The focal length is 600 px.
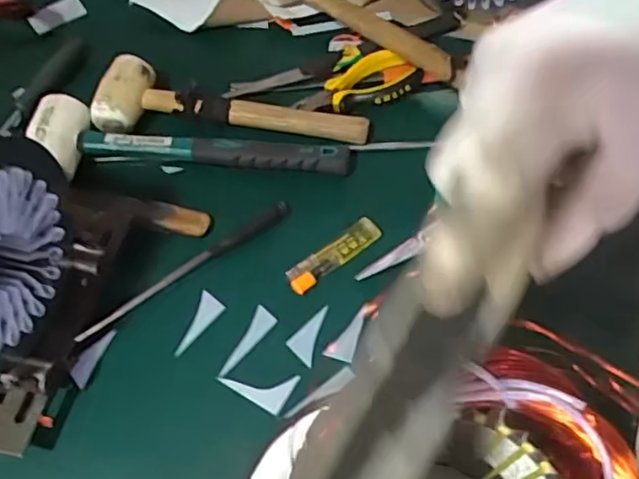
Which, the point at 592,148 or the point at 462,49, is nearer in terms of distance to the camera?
the point at 592,148

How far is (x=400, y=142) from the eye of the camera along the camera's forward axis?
564 millimetres

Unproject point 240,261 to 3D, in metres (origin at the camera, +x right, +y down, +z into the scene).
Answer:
(-0.066, 0.019, 0.507)

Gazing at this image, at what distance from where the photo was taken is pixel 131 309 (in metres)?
0.489

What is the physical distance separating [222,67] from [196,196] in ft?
0.672

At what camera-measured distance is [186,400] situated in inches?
17.91

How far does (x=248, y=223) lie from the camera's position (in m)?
0.524

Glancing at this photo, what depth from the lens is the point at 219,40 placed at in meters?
0.667

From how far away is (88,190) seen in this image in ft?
1.769

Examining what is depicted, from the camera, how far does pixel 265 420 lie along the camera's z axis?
0.445 metres

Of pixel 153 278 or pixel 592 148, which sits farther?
pixel 153 278

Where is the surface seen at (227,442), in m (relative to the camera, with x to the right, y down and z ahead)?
(-0.067, 0.148, 0.441)

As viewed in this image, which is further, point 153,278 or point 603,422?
point 153,278

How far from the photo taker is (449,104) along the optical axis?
58.4 centimetres

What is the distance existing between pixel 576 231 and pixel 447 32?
1.630 ft

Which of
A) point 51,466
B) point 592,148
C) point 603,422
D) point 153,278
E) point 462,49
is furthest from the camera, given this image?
point 462,49

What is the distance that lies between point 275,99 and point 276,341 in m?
0.258

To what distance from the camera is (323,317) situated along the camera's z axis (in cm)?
48.2

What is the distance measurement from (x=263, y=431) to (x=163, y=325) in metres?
0.117

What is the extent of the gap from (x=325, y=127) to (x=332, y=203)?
0.078 m

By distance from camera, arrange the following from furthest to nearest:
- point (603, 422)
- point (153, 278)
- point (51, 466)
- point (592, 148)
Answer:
point (153, 278), point (51, 466), point (603, 422), point (592, 148)

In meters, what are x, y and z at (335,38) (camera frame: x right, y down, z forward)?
(0.017, -0.219, 0.658)

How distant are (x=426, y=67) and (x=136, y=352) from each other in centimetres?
36.3
